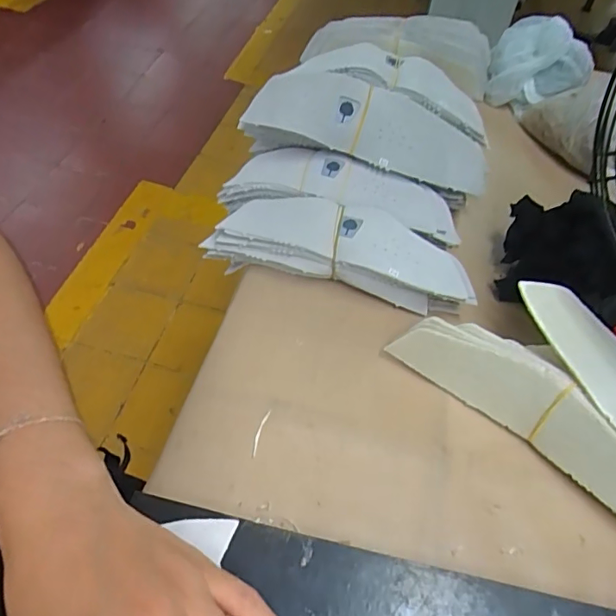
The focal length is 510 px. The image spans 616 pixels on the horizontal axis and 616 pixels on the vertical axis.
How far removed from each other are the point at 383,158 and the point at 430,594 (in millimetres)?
319

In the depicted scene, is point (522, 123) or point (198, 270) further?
point (198, 270)

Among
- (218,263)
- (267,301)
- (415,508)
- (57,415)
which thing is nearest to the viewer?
(57,415)

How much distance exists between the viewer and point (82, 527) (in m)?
0.23

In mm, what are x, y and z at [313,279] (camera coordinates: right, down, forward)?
(5, -24, 426)

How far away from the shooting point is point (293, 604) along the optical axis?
265mm

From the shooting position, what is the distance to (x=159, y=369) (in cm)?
121.1

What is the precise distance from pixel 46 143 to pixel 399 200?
5.040 feet

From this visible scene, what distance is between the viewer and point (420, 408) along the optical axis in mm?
360

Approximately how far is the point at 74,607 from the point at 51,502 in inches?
1.96

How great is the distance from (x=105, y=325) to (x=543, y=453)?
3.775ft

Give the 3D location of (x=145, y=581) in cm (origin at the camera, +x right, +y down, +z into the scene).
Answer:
(-6.8, 11.5, 21.5)

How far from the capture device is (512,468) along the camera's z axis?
0.34 meters

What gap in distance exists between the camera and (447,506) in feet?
1.05

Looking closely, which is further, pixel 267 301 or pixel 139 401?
pixel 139 401

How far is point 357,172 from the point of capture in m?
0.44

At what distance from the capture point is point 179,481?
1.043ft

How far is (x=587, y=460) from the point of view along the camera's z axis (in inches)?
12.42

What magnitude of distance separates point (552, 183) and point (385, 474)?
1.213 ft

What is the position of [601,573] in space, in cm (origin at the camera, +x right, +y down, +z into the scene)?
(17.2, 15.6, 30.1)

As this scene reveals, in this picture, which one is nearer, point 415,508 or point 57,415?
point 57,415

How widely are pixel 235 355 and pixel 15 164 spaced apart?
157.1 cm

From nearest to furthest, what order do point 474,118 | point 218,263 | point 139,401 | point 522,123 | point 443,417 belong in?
point 443,417 < point 474,118 < point 522,123 < point 139,401 < point 218,263
